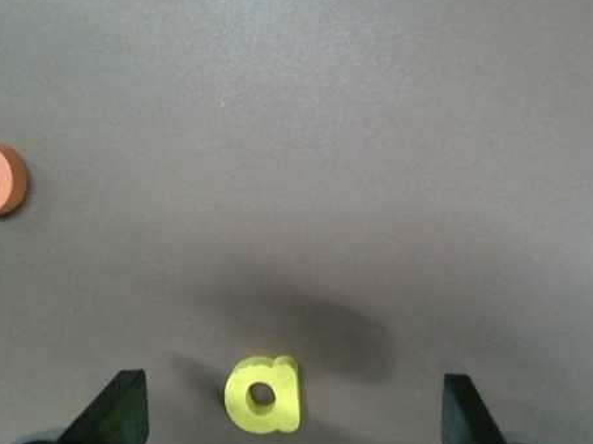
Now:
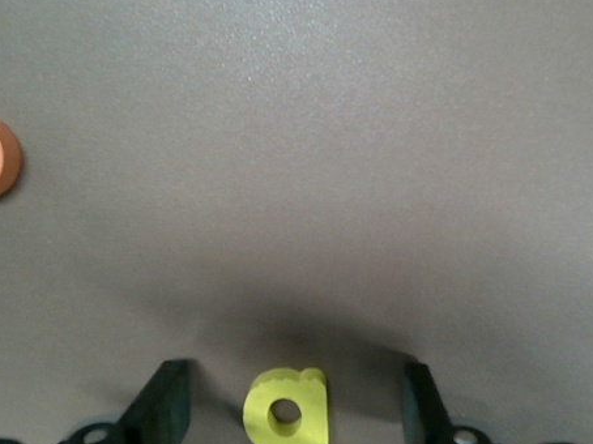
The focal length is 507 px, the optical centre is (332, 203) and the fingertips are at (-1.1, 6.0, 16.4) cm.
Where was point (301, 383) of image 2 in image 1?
[274, 368]
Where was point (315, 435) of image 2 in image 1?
[287, 414]
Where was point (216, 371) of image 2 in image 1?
[201, 358]
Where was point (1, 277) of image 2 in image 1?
[13, 282]
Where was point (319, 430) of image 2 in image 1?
[291, 409]
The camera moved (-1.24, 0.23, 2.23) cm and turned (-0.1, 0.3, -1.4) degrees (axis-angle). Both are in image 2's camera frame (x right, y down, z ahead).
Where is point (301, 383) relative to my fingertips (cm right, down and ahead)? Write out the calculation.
Match in image 1: (274, 368)
Lens distortion: small
With the camera's turn undone = (274, 368) rotated by (0.1, -0.3, 1.4) degrees = (267, 366)
Parallax in x = 267 − 301 = -34 px
Pixels from centre = 267 − 332 = -65 px
Depth = (focal length × move right − pixels from centre × move ahead) / parallax = (507 × (-1.24) − (-65) × 2.23) / (-34) = (-628.68 − (-144.95)) / (-34) = -483.73 / (-34) = 14.2 cm
Right of the camera = (x − centre x) × depth / focal length = (301 − 332) × 14.2 / 507 = -0.9 cm
Down from the camera = (y − centre y) × depth / focal length = (383 − 203) × 14.2 / 507 = 5.0 cm
From the fingertips = (right, down, depth) − fingertips = (-0.9, 5.0, 14.2) − (-1.1, 6.0, 16.4) = (0.2, -1.0, -2.2) cm
If I closed now, would that point be between the fingertips? maybe
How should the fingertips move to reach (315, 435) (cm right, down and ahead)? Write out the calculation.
Match in image 1: (287, 414)
Lens distortion: small
With the camera's turn undone = (287, 414) rotated by (0.1, -0.3, 1.4) degrees = (279, 412)
Parallax in x = 279 − 315 = -36 px
Pixels from centre = 279 − 332 = -53 px
Depth = (focal length × move right − pixels from centre × move ahead) / parallax = (507 × (-1.24) − (-53) × 2.23) / (-36) = (-628.68 − (-118.19)) / (-36) = -510.49 / (-36) = 14.2 cm
Right of the camera = (x − centre x) × depth / focal length = (315 − 332) × 14.2 / 507 = -0.5 cm
Down from the camera = (y − centre y) × depth / focal length = (435 − 203) × 14.2 / 507 = 6.5 cm
From the fingertips = (right, down, depth) − fingertips = (-0.5, 6.5, 14.2) − (-1.1, 6.0, 16.4) = (0.6, 0.5, -2.2) cm
If I closed now, would that point be between the fingertips? yes
